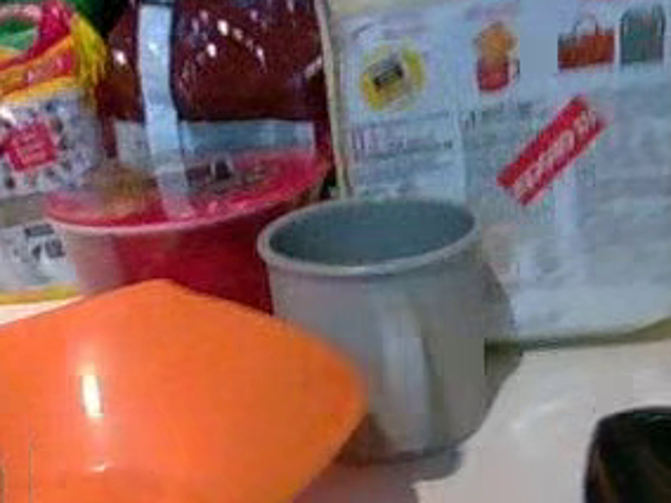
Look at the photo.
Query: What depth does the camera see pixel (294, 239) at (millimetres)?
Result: 378 millimetres.
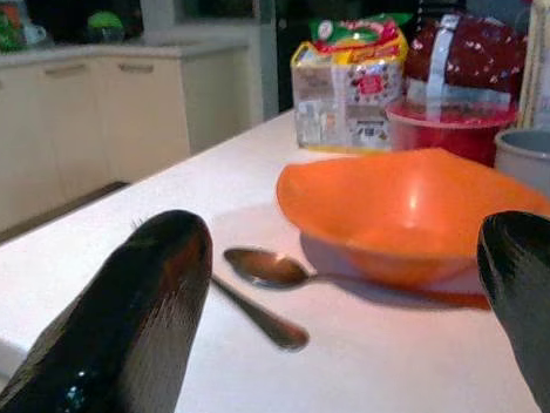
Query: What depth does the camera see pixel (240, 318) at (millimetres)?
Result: 303 millimetres.
